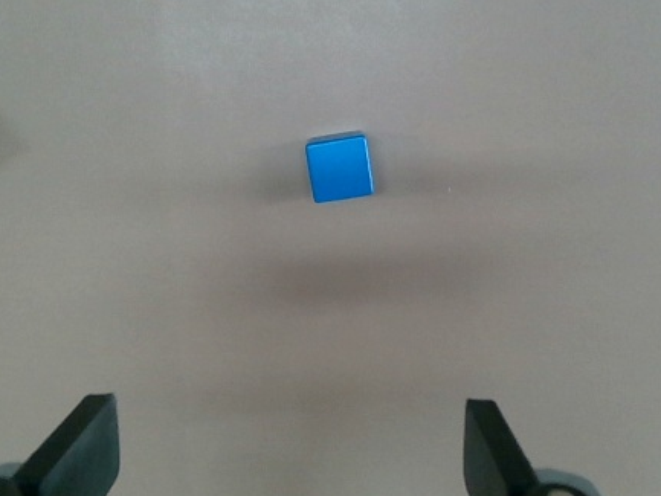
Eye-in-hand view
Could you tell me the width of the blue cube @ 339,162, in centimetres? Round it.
Looks like 5 cm.
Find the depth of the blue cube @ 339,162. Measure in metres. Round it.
That's 0.48 m.
